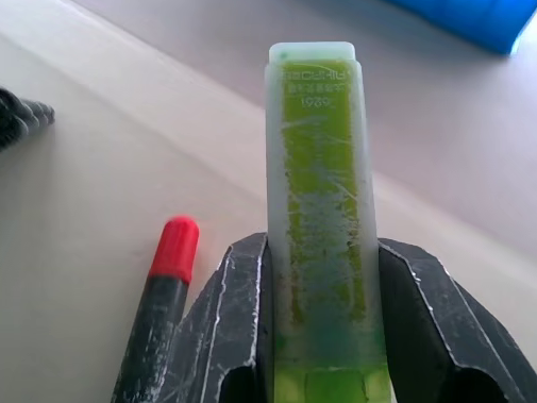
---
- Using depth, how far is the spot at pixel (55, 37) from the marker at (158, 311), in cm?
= 20.8
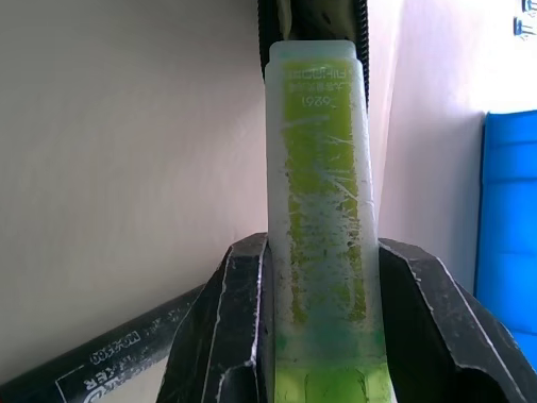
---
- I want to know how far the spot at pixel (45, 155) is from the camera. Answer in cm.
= 13.3
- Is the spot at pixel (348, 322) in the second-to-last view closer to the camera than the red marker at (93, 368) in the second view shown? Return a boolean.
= true
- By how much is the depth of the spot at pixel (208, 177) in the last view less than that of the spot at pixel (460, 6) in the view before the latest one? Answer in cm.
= 16.7
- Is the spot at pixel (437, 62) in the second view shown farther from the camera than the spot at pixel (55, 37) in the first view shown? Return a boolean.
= true
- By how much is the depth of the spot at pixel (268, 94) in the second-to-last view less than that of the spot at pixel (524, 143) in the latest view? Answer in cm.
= 27.4
